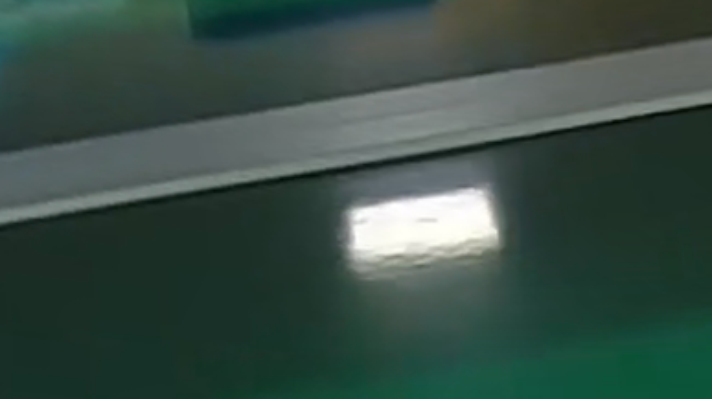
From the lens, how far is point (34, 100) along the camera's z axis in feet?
6.47

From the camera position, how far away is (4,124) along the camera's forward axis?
1965mm

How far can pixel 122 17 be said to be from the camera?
4.395ft

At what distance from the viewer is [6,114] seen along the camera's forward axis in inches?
76.57

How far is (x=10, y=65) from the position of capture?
190.6 centimetres
